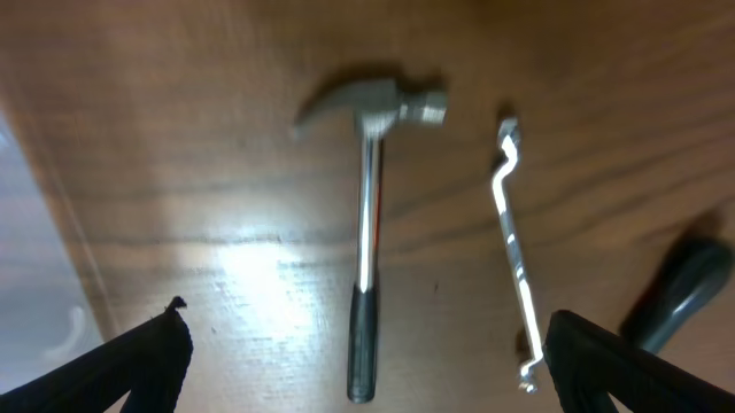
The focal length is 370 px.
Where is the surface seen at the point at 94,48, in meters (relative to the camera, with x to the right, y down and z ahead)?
(-0.115, -0.066, 0.157)

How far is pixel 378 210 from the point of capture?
19.0 cm

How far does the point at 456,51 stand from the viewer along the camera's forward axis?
0.16 meters

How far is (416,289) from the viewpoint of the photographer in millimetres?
209

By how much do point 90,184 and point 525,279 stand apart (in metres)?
0.23

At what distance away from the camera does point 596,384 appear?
0.248ft

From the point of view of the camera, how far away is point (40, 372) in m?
0.22

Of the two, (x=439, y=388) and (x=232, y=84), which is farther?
(x=439, y=388)

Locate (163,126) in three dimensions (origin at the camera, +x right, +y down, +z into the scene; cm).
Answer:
(-9.2, -3.6, 17.0)

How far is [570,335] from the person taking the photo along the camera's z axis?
0.274 ft

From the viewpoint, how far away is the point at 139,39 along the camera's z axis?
0.513 ft

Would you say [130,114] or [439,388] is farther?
[439,388]

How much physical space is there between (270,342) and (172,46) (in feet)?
0.53

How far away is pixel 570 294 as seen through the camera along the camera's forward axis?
0.705 feet

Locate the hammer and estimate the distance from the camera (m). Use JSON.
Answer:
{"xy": [366, 230], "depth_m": 0.192}

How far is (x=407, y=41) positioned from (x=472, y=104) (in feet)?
0.14

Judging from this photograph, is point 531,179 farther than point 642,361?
Yes

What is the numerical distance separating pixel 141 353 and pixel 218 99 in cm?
12.1
